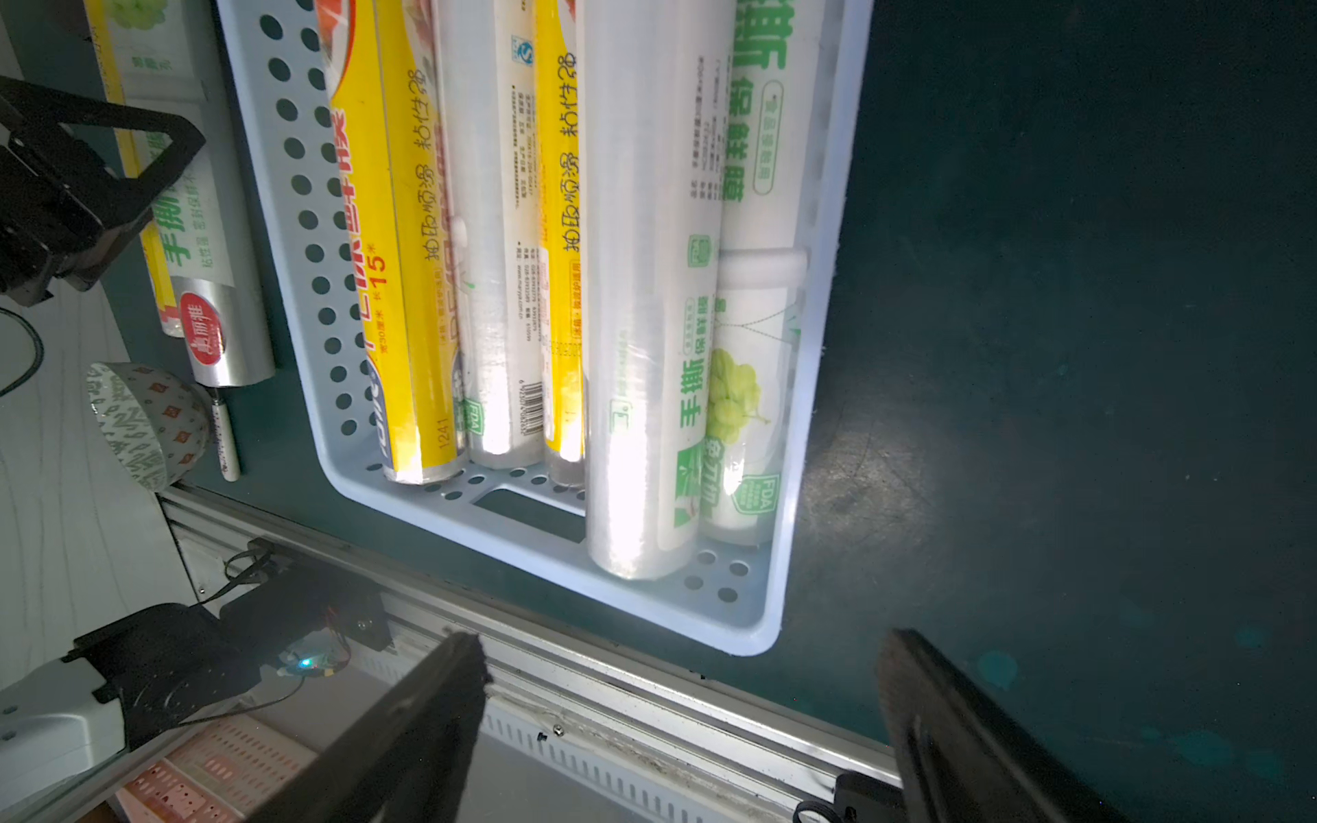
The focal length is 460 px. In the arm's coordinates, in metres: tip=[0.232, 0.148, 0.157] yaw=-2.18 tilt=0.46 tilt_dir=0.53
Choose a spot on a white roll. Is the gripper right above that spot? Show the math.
White roll: at (656, 46)
Going straight down, the gripper lands at: (765, 517)
Offset right in the picture ≈ -0.037 m
Offset up in the picture ≈ 0.128 m
Picture right, in the arm's axes = (cos(yaw), sin(yaw)) = (cos(-2.18), sin(-2.18)) = (-0.572, -0.820)
Picture up, in the arm's axes = (-sin(yaw), cos(yaw)) = (0.820, -0.572)
Move = offset right · picture right + offset up · picture up = -0.037 · (-0.572, -0.820) + 0.128 · (0.820, -0.572) = (0.126, -0.043) m
Target = tip + move = (0.232, 0.148) + (0.126, -0.043) = (0.358, 0.105) m
Distance to move = √(0.126² + (-0.043)²) = 0.133 m
Lined up (within 0.02 m)? 0.133 ≥ 0.02, so no
